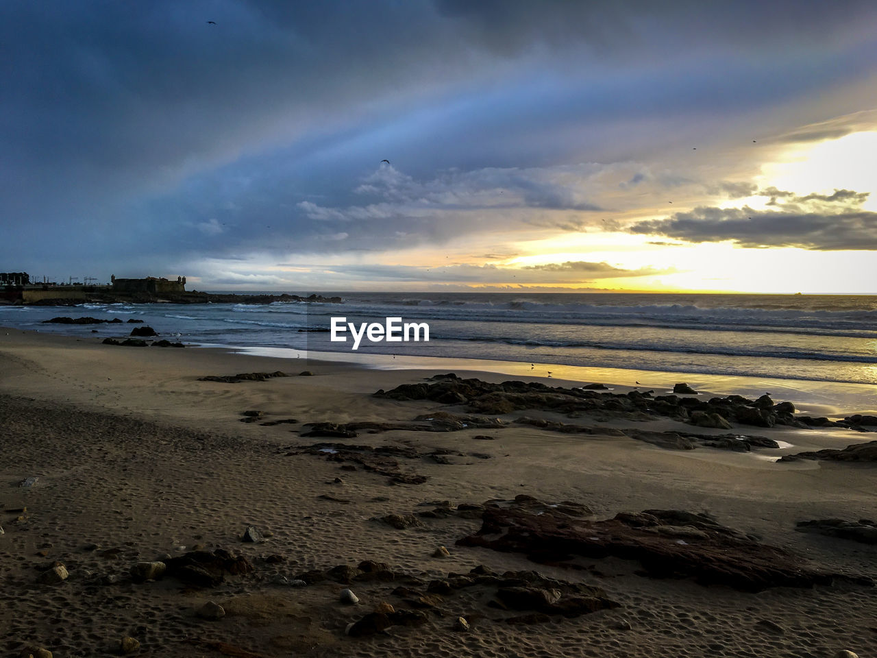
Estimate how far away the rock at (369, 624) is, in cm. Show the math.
Opposite edges: (347, 631), (391, 620)
Physical size ≈ 26.8 cm
Size in pixels = √((391 - 347)² + (631 - 620)²) = 45 px
Focal length ≈ 540 px
Distance from the camera = focal length · physical size / size in pixels = 540 · 26.8 / 45 = 321.6 cm
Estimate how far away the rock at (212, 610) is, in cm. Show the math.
Opposite edges: (198, 608), (225, 614)
Physical size ≈ 16.6 cm
Size in pixels = √((225 - 198)² + (614 - 608)²) = 28 px
Distance from the camera = focal length · physical size / size in pixels = 540 · 16.6 / 28 = 320.1 cm
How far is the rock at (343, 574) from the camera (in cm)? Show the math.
Opposite edges: (328, 570), (358, 577)
Physical size ≈ 21.8 cm
Size in pixels = √((358 - 328)² + (577 - 570)²) = 31 px
Distance from the camera = focal length · physical size / size in pixels = 540 · 21.8 / 31 = 379.7 cm
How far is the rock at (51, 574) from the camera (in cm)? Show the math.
Opposite edges: (38, 581), (67, 569)
Physical size ≈ 20.5 cm
Size in pixels = √((67 - 38)² + (581 - 569)²) = 31 px
Distance from the camera = focal length · physical size / size in pixels = 540 · 20.5 / 31 = 357.1 cm
